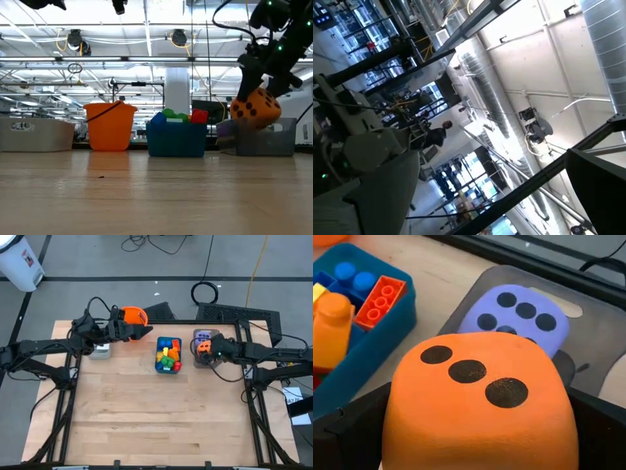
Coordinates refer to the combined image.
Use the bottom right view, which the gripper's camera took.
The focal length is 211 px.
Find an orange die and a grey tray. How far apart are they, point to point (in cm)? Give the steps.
Orange die: pixel (478, 408), depth ≈ 7.0 cm
Grey tray: pixel (605, 333), depth ≈ 25.3 cm
Offset in the image plane ≈ 18.5 cm
Depth offset = 25.3 − 7.0 = 18.3 cm
Distance = √(offset in the image plane² + depth offset²) = √(18.5² + 18.3²) = 26.0 cm
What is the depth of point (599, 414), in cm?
7.0
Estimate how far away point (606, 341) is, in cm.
24.9
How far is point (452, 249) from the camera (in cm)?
32.9
